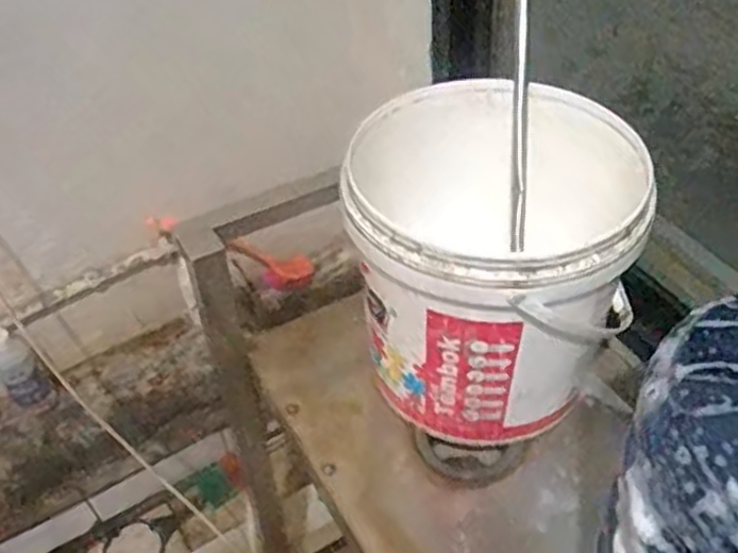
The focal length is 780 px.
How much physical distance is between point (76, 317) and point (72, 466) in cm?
31.3

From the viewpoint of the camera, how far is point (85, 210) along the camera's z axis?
1193mm

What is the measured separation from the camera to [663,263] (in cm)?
92.8

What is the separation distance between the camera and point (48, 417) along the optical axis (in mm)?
1315

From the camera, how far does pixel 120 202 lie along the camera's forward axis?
1.223 meters

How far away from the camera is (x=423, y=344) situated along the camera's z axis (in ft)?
2.584

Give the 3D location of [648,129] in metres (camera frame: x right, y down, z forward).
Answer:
(0.304, -0.161, 0.846)

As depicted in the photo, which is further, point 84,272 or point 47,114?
point 84,272

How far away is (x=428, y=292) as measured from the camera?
73.2cm

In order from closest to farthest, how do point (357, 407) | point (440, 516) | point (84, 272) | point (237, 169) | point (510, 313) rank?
point (510, 313) < point (440, 516) < point (357, 407) < point (84, 272) < point (237, 169)

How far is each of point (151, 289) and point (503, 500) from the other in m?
0.753

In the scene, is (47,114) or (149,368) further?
(149,368)

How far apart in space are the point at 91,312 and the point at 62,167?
0.267 metres

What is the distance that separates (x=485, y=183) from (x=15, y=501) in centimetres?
104.4

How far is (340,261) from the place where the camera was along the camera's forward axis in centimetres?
150.9

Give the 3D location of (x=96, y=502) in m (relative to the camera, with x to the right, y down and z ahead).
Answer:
(-0.529, 0.439, 1.506)

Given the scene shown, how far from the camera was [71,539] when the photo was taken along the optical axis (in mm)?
1520

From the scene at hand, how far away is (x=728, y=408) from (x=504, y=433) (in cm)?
41.0

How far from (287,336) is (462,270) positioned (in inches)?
16.62

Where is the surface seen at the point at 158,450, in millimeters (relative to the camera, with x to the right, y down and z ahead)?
(-412, 341, 1523)

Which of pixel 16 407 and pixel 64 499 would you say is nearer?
pixel 16 407

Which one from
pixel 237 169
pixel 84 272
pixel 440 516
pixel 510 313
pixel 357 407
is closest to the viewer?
pixel 510 313

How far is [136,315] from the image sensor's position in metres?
1.353
